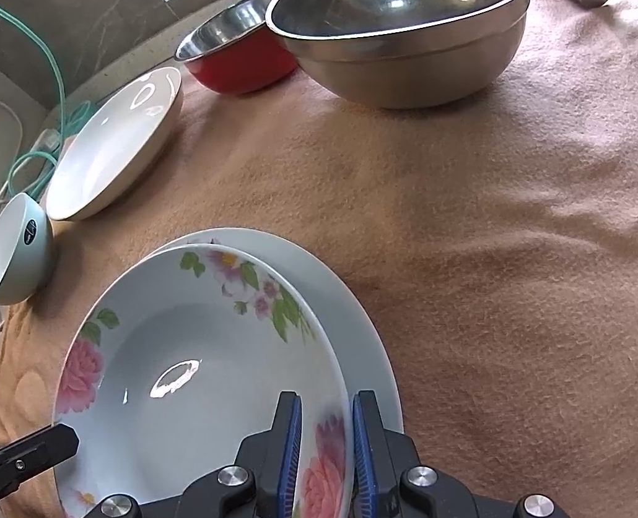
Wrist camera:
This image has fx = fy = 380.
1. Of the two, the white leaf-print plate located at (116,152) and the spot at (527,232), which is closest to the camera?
spot at (527,232)
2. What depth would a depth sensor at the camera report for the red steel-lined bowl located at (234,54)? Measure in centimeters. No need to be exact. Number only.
23
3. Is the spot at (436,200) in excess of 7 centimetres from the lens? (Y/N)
Y
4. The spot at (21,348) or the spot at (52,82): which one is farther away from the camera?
spot at (52,82)
